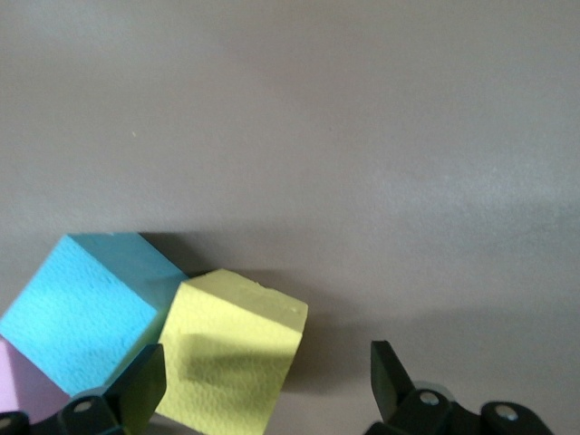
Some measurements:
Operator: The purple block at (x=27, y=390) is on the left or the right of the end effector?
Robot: From the hand's current position, the purple block at (x=27, y=390) is to the left.
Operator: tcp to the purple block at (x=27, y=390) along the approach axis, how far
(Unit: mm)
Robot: Along the tool axis, the purple block at (x=27, y=390) sits beyond the tool tip by 13 millimetres.
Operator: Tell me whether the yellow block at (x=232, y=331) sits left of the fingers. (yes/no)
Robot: Yes
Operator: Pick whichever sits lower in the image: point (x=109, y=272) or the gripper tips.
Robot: The gripper tips are lower in the image.
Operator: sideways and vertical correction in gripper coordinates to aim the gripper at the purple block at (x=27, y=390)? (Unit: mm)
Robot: The sideways and vertical offset from the gripper's axis to the purple block at (x=27, y=390) is 125 millimetres left and 30 millimetres down.
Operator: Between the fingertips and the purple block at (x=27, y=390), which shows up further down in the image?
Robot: The purple block at (x=27, y=390) is further down in the image.
